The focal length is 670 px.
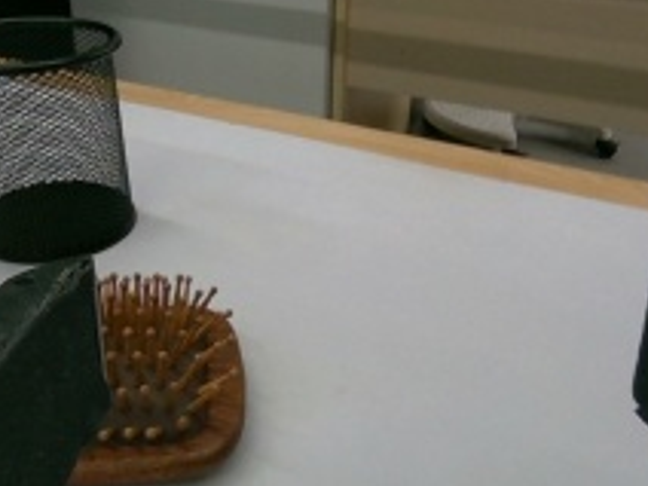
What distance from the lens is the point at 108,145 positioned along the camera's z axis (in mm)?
317

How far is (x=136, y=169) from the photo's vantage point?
16.44 inches

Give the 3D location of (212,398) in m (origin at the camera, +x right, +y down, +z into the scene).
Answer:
(-0.038, 0.053, 0.226)

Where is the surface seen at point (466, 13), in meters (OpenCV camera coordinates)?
(0.295, -0.477, 1.387)

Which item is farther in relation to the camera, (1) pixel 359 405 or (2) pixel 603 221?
(2) pixel 603 221

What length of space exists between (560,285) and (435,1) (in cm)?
121.4

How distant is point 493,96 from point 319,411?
4.358 feet

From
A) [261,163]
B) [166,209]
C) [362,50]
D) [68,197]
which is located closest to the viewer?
[68,197]

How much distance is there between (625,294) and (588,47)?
115.2 cm

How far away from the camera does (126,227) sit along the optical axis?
345mm

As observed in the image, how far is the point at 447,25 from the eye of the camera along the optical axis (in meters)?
1.416

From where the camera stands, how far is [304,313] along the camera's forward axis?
29.1 centimetres

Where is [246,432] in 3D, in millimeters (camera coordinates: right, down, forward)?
(-27, 66, 229)

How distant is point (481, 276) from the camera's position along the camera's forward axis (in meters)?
0.322

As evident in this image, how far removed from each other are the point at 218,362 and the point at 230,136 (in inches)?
10.28

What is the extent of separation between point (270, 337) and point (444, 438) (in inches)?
3.26

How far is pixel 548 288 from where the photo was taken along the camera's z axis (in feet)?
1.028

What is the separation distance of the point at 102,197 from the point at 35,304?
0.254m

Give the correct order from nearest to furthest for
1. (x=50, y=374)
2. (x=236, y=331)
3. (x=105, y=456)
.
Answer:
1. (x=50, y=374)
2. (x=105, y=456)
3. (x=236, y=331)

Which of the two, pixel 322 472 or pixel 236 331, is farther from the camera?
pixel 236 331

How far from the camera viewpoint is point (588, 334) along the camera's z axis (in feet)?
0.933

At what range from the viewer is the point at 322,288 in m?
0.307
